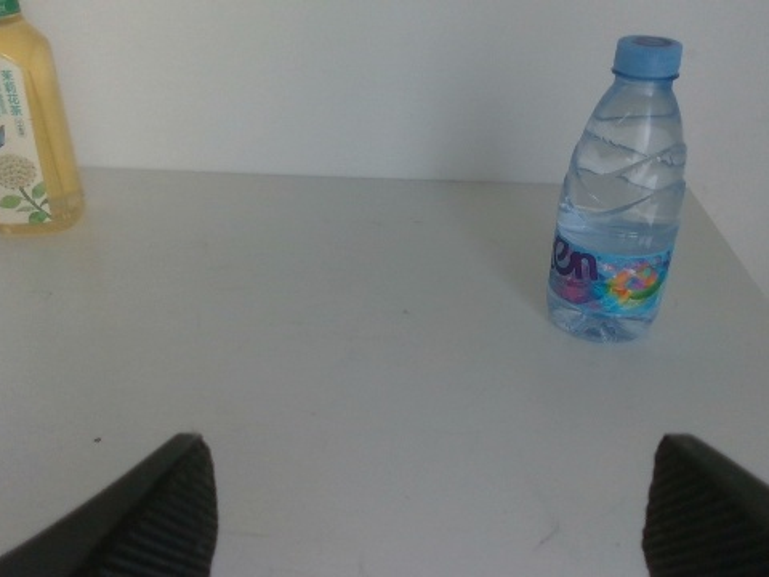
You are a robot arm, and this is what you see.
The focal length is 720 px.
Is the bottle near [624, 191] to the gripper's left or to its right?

right

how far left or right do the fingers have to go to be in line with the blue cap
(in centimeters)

right: 11.1

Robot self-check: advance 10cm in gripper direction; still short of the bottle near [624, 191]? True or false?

true

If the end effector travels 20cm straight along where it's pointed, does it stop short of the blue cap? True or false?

true

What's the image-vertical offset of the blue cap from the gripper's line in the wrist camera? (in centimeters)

up: 5.5

